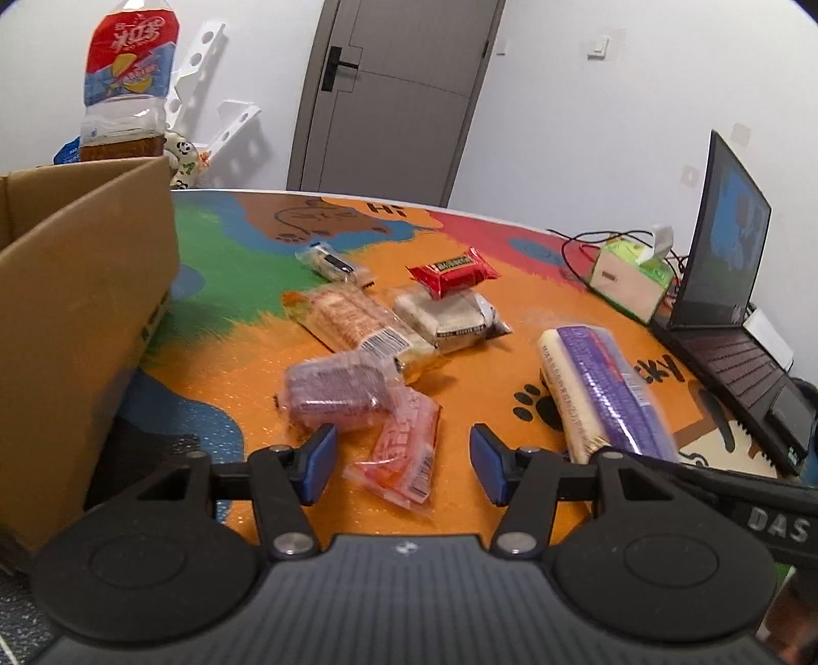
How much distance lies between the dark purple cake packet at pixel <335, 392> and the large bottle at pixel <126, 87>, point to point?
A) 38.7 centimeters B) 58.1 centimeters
A) 38.7 centimeters
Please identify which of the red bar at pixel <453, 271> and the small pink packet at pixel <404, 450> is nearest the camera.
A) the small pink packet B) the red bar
A) the small pink packet
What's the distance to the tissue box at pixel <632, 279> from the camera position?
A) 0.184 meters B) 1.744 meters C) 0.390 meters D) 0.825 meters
C) 0.390 meters
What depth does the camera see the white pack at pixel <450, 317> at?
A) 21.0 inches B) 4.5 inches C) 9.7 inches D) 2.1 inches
C) 9.7 inches
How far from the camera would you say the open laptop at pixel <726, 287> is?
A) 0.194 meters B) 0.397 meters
B) 0.397 meters
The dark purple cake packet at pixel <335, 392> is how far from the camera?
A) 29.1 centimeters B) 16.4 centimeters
B) 16.4 centimeters
